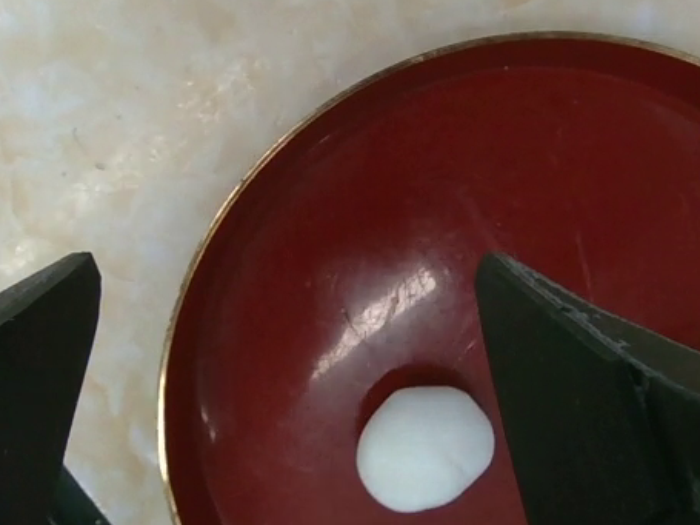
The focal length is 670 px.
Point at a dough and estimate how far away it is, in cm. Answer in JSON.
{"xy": [425, 454], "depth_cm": 25.9}
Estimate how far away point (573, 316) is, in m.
0.105
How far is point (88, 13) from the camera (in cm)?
27.5
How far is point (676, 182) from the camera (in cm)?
27.5
